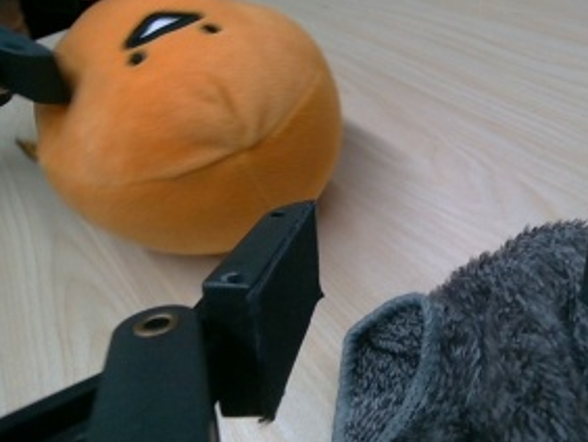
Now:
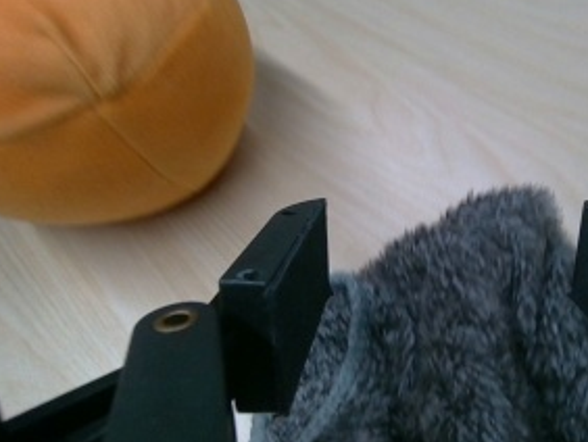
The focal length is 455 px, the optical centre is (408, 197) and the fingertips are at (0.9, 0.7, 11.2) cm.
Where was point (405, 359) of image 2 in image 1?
[472, 372]
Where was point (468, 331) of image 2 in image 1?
[532, 337]
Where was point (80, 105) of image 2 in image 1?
[227, 154]
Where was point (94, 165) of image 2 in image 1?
[226, 202]
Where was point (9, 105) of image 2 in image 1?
[178, 153]
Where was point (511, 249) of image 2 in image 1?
[566, 273]
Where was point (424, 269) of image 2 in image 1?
[489, 290]
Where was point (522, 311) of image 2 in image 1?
[578, 331]
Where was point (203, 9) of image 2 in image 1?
[317, 83]
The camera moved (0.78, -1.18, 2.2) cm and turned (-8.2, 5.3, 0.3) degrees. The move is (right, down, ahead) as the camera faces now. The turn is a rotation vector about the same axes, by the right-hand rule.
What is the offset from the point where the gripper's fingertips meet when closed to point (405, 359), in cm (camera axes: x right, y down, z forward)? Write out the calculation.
Same point in image 1: (472, 372)
Lens distortion: small
With the camera's turn undone = (472, 372) rotated by (8.2, -5.3, -0.3) degrees = (428, 299)
Shift in y = 299 - 359 = -60 px
Pixels from centre = 299 - 197 = 102 px
Depth = (focal length * move down - pixels from centre * move ahead) / shift = (455 * (-1.18) - 102 * 2.2) / (-60) = (-536.9 - 224.4) / (-60) = -761.3 / (-60) = 12.7 cm
Right of the camera = (x - centre x) * depth / focal length = (405 - 408) * 12.7 / 455 = -0.1 cm
Down from the camera = (y - centre y) * depth / focal length = (359 - 197) * 12.7 / 455 = 4.5 cm
Offset = (right, down, depth) - fingertips = (-0.1, 4.5, 12.7) - (0.9, 0.7, 11.2) = (-1.0, 3.8, 1.5) cm
Is that point where the fingertips would close? no
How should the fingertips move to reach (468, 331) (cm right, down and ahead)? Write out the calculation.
Same point in image 1: (532, 337)
Lens distortion: small
With the camera's turn undone = (532, 337) rotated by (8.2, -5.3, -0.3) degrees = (485, 266)
Shift in y = 266 - 331 = -65 px
Pixels from centre = 266 - 197 = 69 px
Depth = (focal length * move down - pixels from centre * move ahead) / shift = (455 * (-1.18) - 69 * 2.2) / (-65) = (-536.9 - 151.8) / (-65) = -688.7 / (-65) = 10.6 cm
Right of the camera = (x - centre x) * depth / focal length = (468 - 408) * 10.6 / 455 = 1.4 cm
Down from the camera = (y - centre y) * depth / focal length = (331 - 197) * 10.6 / 455 = 3.1 cm
Offset = (right, down, depth) - fingertips = (1.4, 3.1, 10.6) - (0.9, 0.7, 11.2) = (0.5, 2.4, -0.6) cm
Is that point where the fingertips would close? no
